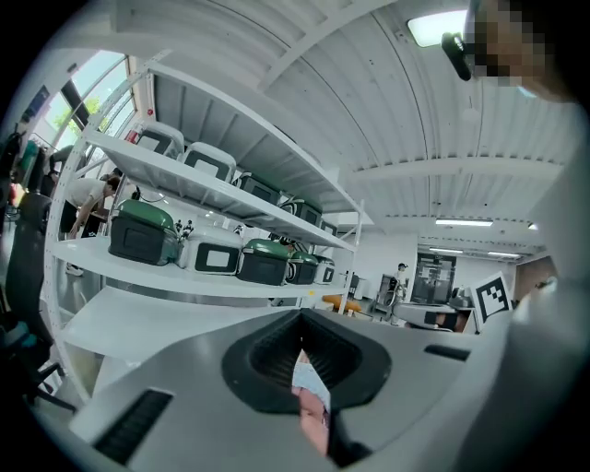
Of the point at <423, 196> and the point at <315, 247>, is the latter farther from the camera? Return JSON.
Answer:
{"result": false}
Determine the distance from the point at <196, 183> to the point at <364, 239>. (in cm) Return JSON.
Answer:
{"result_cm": 516}
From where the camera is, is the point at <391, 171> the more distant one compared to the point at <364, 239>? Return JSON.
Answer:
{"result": false}
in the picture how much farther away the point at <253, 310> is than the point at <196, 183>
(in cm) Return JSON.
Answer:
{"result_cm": 75}
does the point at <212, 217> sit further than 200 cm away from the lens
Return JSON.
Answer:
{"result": true}
